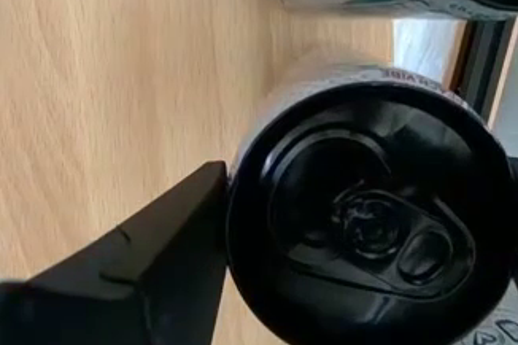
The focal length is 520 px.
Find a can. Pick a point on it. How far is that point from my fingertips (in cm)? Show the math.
Where the fingertips would meet: at (361, 195), depth ≈ 10.9 cm
Can: at (372, 236), depth ≈ 9.3 cm
Ahead = object depth − fingertip depth = 9.3 − 10.9 = -1.6 cm
Right of the fingertips ≈ 0.1 cm
Down from the fingertips ≈ 0.5 cm
Total distance = √(ahead² + right² + down²) = √((-1.6)² + 0.1² + 0.5²) = 1.7 cm
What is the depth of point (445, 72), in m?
0.315
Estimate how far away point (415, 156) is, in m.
0.094
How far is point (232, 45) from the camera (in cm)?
23.7
